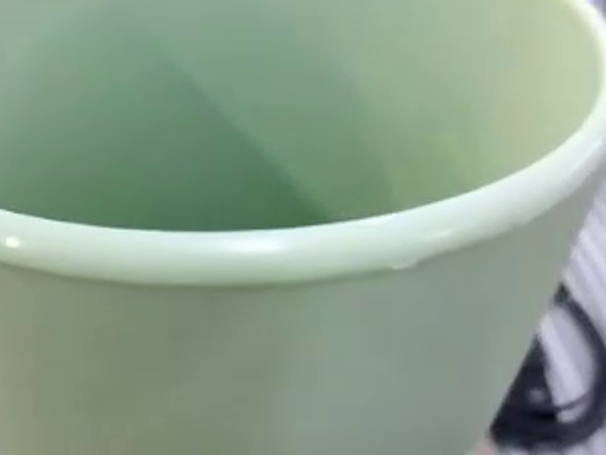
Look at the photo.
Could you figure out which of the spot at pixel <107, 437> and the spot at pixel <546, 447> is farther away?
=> spot at pixel <546, 447>
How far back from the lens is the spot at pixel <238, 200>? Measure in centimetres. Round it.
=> 14
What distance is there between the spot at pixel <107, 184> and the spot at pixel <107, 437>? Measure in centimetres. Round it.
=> 7
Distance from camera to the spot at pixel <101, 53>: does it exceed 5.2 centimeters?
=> yes
